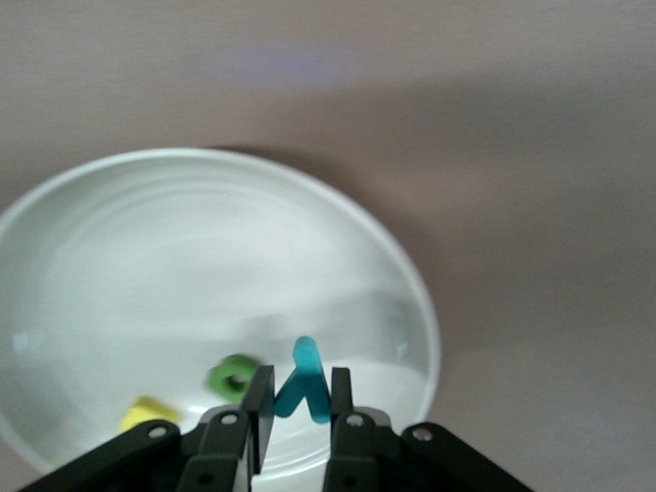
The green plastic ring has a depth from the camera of 7.7 inches.
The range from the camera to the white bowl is 6.9 inches.
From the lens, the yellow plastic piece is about 7.9 inches away.
